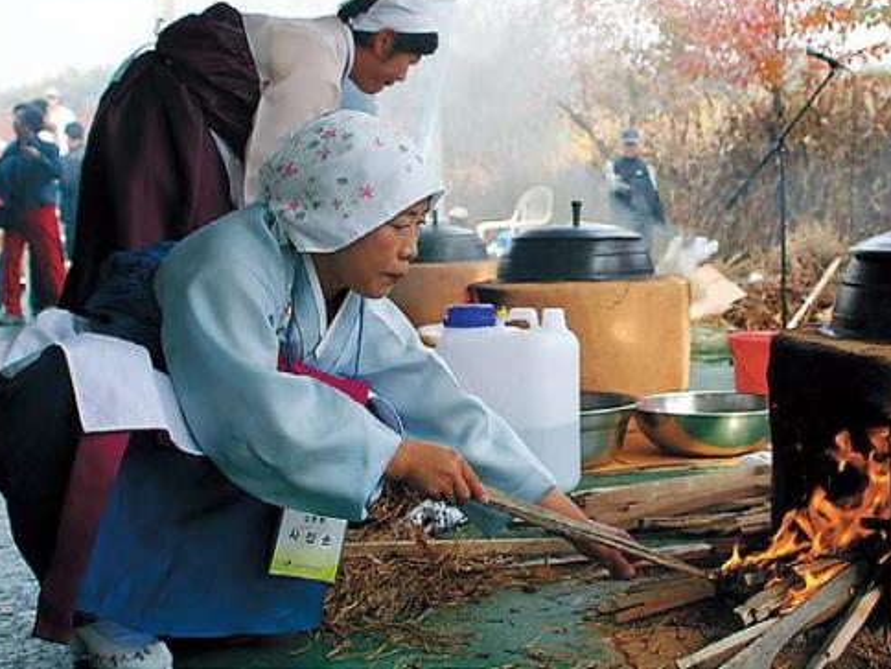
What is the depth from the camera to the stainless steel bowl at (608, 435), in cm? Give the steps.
Opposite edges: (594, 391), (594, 468)
Real size across the view ≈ 29.9 cm
Size in pixels = 468 - 391 = 77 px
Focal length ≈ 1160 px
Distance from the camera = focal length · real size / size in pixels = 1160 · 29.9 / 77 = 450.4 cm
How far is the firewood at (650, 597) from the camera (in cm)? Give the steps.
Opposite edges: (601, 613), (709, 582)
Real size across the view ≈ 28.1 cm
Size in pixels = √((709 - 601)² + (613 - 582)²) = 112 px
Distance from the camera = focal length · real size / size in pixels = 1160 · 28.1 / 112 = 291.0 cm
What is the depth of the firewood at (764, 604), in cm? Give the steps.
Opposite edges: (739, 619), (794, 582)
Real size across the view ≈ 15.0 cm
Size in pixels = √((794 - 739)² + (619 - 582)²) = 66 px
Distance from the camera = focal length · real size / size in pixels = 1160 · 15.0 / 66 = 263.6 cm
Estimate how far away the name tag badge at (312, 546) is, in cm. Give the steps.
Opposite edges: (275, 541), (342, 554)
Real size across the view ≈ 15.3 cm
Size in pixels = √((342 - 275)² + (554 - 541)²) = 68 px
Distance from the camera = focal length · real size / size in pixels = 1160 · 15.3 / 68 = 261.0 cm
